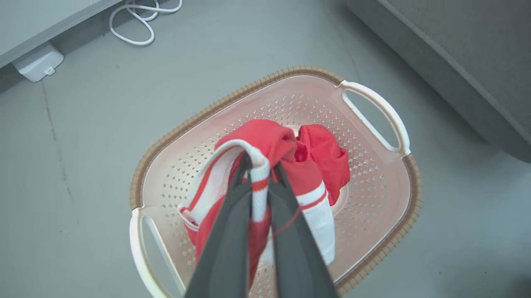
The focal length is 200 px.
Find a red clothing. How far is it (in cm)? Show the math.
Location: (325, 155)
Edge pixels: (300, 128), (344, 185)
Apparent size = √((344 - 300)² + (185 - 128)²) = 72 px
True size ≈ 10.3 cm
Depth = focal length · true size / apparent size = 200 · 10.3 / 72 = 28.6 cm
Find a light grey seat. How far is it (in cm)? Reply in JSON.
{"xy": [456, 50], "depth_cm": 28.1}
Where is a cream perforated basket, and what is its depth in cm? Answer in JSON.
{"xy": [373, 194], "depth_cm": 27.0}
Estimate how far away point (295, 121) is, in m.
0.326
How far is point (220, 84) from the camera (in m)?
0.432
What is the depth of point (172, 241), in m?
0.234
